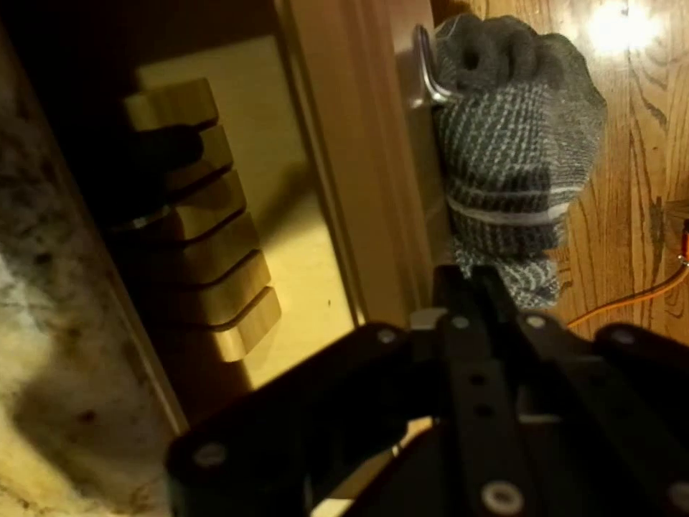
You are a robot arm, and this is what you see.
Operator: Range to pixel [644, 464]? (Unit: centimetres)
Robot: 7.2 centimetres
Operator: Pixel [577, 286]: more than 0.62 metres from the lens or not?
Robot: yes
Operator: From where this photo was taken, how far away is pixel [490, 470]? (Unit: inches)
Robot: 2.8 inches
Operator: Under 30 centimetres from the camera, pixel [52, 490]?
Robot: yes
